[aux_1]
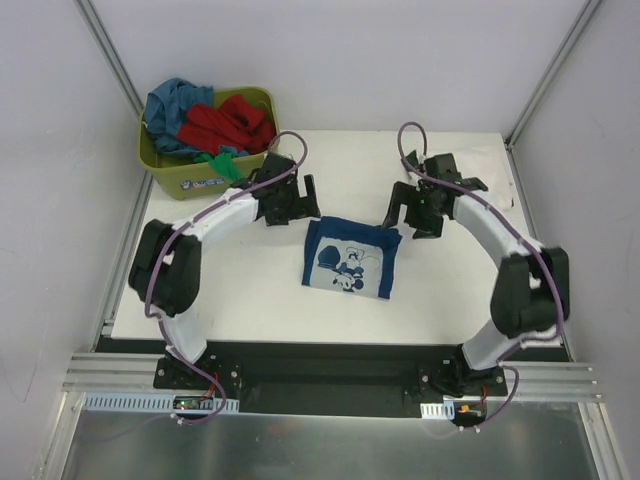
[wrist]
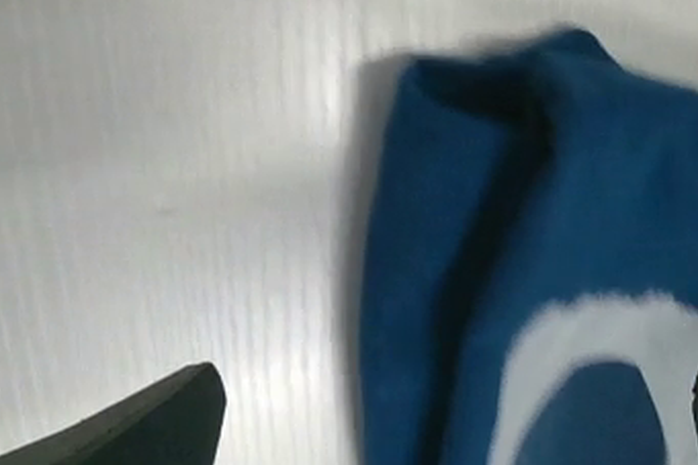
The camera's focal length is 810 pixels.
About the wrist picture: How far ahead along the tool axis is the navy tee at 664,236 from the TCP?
0.074 metres.
